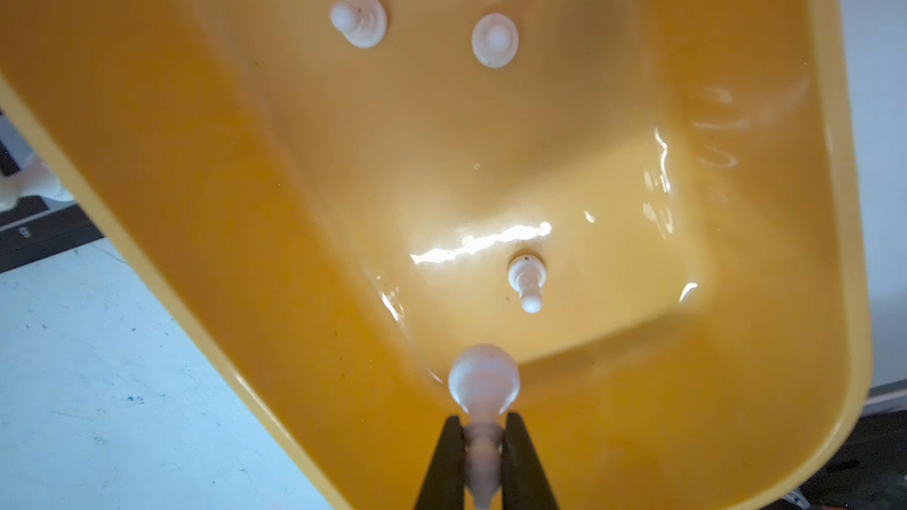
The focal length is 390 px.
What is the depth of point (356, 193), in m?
0.153
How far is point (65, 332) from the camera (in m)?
0.184
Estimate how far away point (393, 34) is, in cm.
13.3
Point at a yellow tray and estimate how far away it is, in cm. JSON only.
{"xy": [321, 188], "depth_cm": 15.2}
